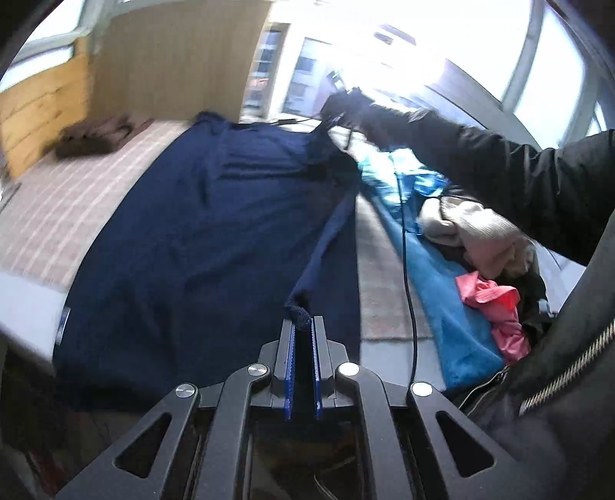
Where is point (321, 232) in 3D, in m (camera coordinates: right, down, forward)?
(0.020, -0.034, 0.280)

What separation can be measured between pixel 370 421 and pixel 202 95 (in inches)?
25.27

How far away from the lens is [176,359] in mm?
147

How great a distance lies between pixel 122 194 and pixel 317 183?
30.0cm

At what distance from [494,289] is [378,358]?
0.23 m

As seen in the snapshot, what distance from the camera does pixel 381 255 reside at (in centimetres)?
30.6

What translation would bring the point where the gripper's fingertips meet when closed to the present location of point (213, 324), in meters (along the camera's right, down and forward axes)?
(-0.073, 0.016, 0.044)

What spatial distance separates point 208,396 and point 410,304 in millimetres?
249

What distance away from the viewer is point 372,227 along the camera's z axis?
0.34m

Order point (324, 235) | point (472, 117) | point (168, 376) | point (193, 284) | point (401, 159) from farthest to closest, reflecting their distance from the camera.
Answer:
point (472, 117) → point (401, 159) → point (324, 235) → point (193, 284) → point (168, 376)

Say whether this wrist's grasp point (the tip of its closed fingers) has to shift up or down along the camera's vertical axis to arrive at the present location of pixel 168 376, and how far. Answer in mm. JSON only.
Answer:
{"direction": "down", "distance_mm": 50}

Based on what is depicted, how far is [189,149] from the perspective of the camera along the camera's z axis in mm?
342

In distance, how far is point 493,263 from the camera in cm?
30.5

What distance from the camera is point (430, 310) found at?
25.2cm

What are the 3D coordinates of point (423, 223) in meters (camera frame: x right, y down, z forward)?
(0.199, -0.062, 0.354)

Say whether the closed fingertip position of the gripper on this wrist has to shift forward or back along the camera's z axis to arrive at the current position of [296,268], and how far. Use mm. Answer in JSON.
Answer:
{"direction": "forward", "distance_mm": 106}

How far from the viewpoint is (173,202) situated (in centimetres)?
24.8

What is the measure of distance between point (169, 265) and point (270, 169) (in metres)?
0.23

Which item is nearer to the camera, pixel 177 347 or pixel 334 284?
pixel 177 347

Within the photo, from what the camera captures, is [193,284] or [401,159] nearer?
[193,284]

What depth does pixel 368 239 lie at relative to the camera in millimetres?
321

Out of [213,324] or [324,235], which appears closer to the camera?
[213,324]

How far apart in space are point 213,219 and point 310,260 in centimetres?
11.8

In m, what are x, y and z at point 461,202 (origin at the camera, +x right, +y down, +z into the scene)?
(0.288, -0.107, 0.351)

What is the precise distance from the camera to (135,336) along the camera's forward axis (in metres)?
0.14

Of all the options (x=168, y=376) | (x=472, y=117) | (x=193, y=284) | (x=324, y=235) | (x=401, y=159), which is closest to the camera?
(x=168, y=376)

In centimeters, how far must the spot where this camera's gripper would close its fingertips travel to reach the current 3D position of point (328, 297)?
10.2
